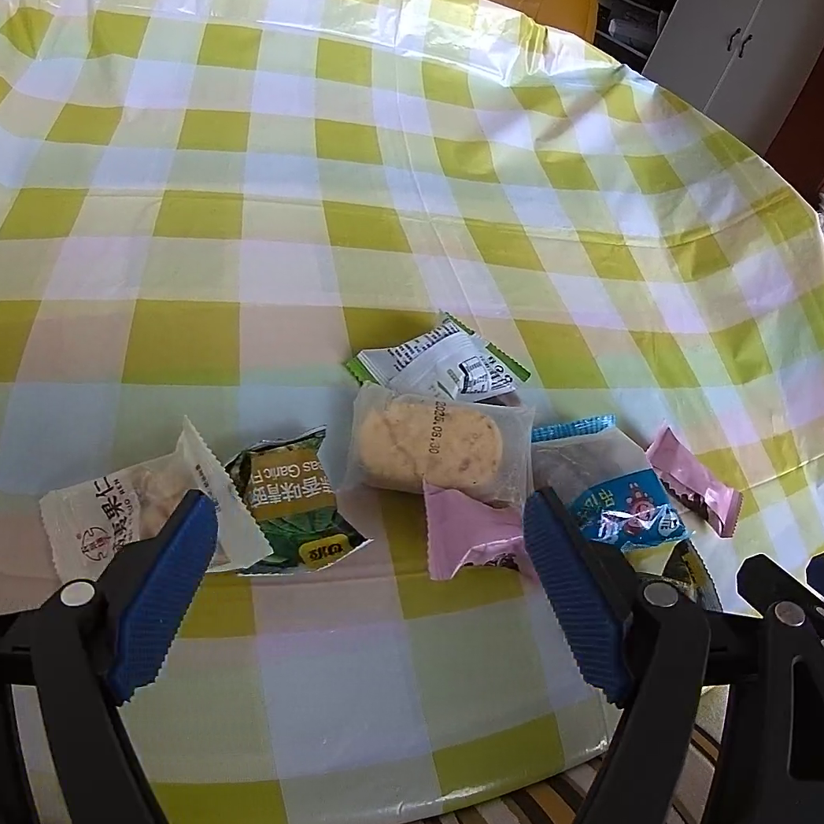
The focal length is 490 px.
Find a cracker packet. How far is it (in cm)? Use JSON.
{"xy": [91, 521], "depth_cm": 15.4}
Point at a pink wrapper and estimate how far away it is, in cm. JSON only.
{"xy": [681, 471], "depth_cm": 23.2}
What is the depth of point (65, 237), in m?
0.245
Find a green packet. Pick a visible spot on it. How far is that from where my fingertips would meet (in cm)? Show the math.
Where the fingertips would meet: pixel (370, 498), depth ≈ 13.1 cm
Green packet: pixel (279, 478), depth ≈ 17.4 cm
Forward = object depth − fingertip depth = 17.4 − 13.1 = 4.3 cm
Right of the fingertips ≈ -3.3 cm
Down from the fingertips ≈ 0.4 cm
Total distance = √(forward² + right² + down²) = √(4.3² + (-3.3)² + 0.4²) = 5.4 cm
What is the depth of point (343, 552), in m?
0.170
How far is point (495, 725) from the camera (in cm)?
14.8
